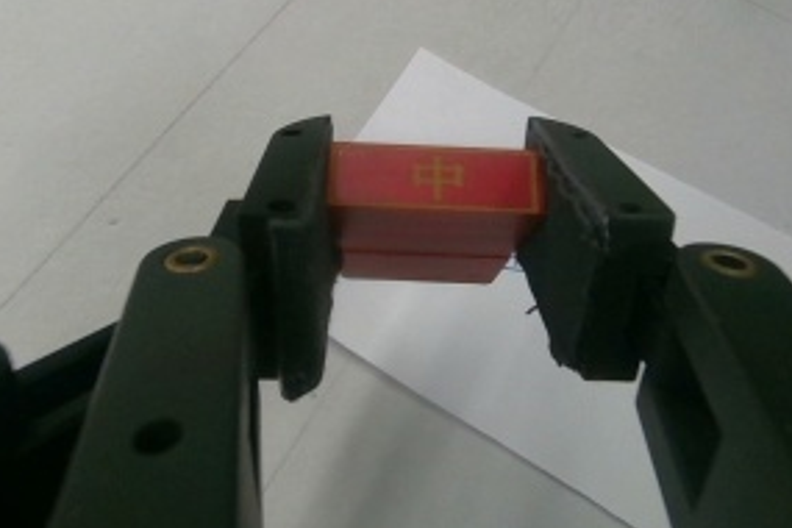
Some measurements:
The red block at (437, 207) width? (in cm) Just about 3.4 cm.
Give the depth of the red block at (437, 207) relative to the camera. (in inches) I'd estimate 3.9 in.
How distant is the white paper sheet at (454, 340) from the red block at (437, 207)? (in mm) Close to 84 mm.
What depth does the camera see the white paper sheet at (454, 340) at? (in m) I'd say 0.174 m.
